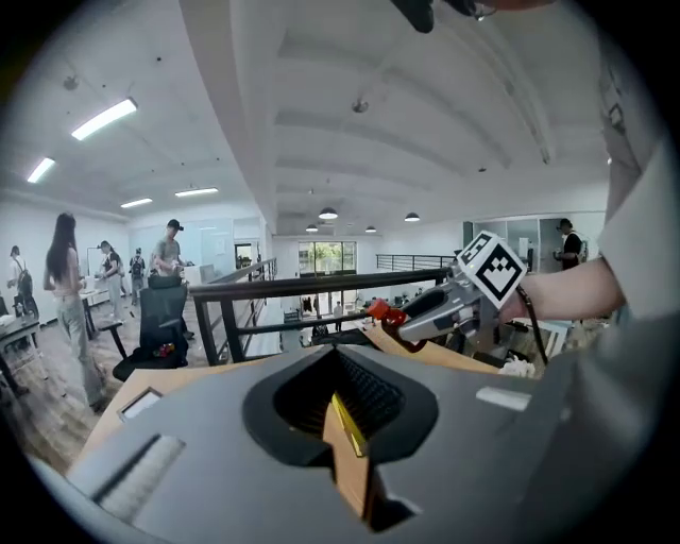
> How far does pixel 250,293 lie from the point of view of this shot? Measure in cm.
69.6 centimetres
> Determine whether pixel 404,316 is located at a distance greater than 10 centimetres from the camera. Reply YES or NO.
YES
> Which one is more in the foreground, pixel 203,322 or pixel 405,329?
pixel 405,329
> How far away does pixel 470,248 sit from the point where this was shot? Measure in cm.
20.5 centimetres
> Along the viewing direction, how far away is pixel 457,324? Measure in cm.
18.2 centimetres
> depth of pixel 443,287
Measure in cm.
24.3 centimetres
